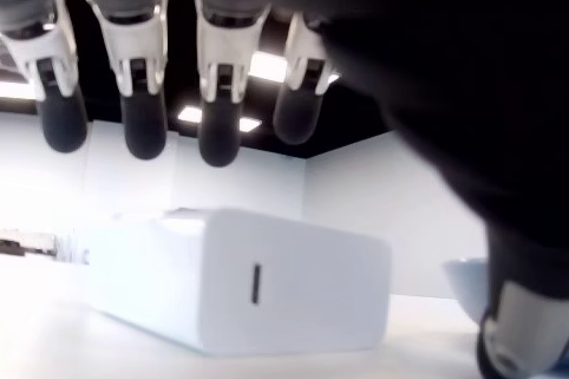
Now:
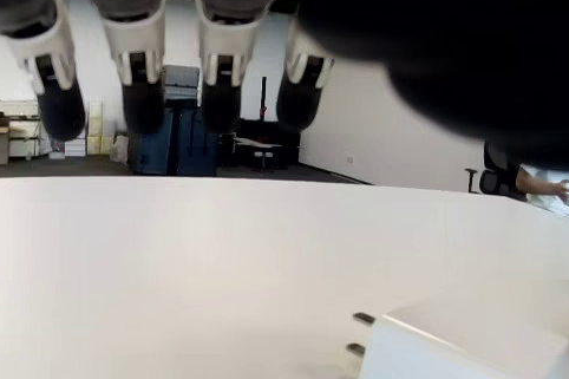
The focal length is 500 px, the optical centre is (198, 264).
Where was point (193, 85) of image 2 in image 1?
hidden
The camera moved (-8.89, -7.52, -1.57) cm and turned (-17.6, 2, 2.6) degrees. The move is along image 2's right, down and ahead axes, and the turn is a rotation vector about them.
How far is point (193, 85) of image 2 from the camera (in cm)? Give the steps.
Same point in image 1: hidden, so can't triangulate
Depth ≈ 532.8 cm
